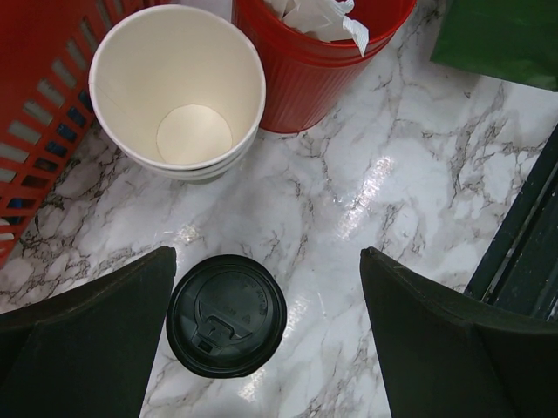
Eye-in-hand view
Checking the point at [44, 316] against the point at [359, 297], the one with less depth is the point at [44, 316].
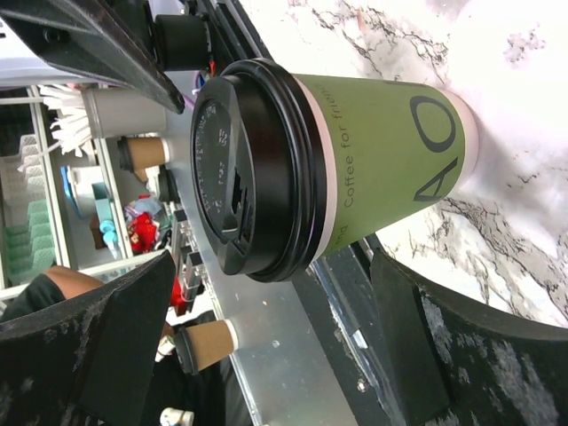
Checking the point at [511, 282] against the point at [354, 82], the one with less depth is the point at [354, 82].
